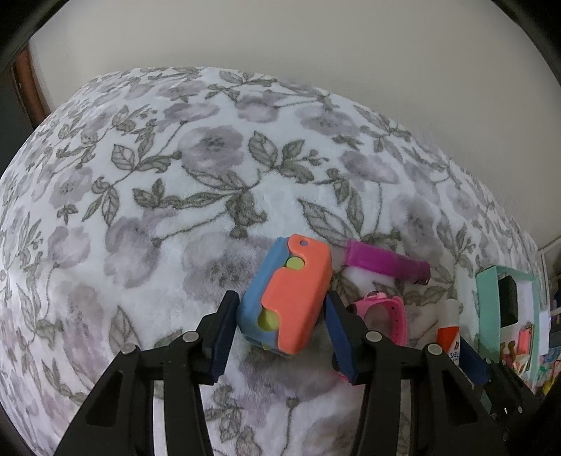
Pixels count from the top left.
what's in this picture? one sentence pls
Dark gripper fingers are around an orange and blue object on a grey floral fabric surface, with a purple piece, a pink item and some other things to the right.
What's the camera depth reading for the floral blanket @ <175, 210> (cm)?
14.8 centimetres
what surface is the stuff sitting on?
It's sitting on a pale fabric with a grey floral and leaf print.
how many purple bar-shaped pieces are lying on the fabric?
Just one
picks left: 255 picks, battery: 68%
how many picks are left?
There are 255 picks left.
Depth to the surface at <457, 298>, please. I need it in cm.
15.2 centimetres
